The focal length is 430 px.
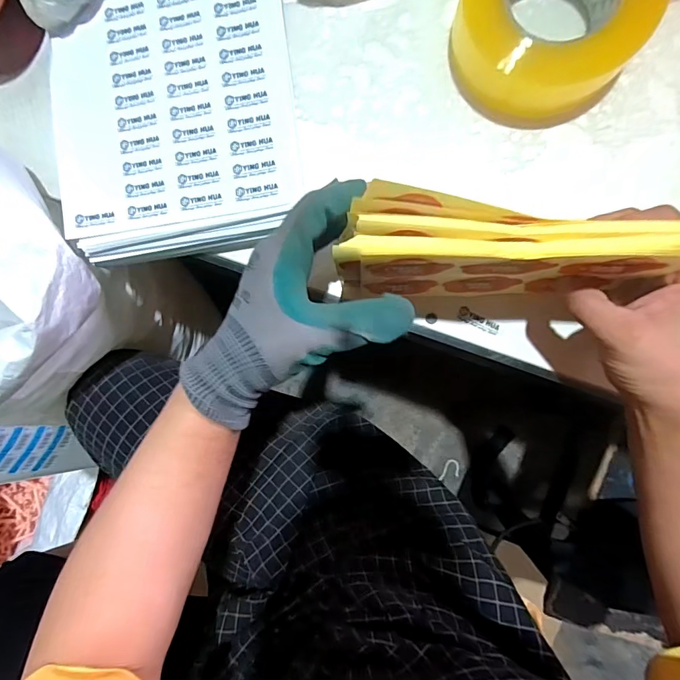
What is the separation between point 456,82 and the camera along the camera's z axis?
387 mm

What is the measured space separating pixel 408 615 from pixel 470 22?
0.466 m

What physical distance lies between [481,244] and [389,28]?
25.9cm

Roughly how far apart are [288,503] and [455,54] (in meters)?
0.425

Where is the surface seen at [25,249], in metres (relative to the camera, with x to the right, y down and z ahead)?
(-0.254, -0.072, 0.324)

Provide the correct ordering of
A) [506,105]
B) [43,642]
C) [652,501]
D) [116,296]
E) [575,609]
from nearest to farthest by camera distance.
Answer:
[43,642] → [652,501] → [506,105] → [116,296] → [575,609]

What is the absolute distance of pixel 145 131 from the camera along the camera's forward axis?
1.171 ft

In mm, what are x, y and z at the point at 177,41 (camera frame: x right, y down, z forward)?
(-138, -248, 356)

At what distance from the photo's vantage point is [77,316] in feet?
1.168

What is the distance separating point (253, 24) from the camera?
1.166 ft

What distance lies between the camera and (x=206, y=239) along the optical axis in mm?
371

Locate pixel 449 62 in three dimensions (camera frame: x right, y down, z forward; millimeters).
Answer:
(90, -235, 387)

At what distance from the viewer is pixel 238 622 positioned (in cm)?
39.4

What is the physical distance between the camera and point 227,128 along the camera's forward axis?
0.354 m

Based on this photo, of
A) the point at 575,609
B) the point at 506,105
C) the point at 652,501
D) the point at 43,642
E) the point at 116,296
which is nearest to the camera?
the point at 43,642

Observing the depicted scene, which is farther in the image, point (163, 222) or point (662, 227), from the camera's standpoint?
point (163, 222)

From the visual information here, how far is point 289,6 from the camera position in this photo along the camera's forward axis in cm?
39.4

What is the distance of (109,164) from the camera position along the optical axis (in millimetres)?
355

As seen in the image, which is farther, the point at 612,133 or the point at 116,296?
the point at 116,296

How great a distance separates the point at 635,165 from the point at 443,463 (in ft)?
1.986

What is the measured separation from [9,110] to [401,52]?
1.257ft

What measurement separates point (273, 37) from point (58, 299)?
277 mm

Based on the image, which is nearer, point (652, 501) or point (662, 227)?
point (662, 227)
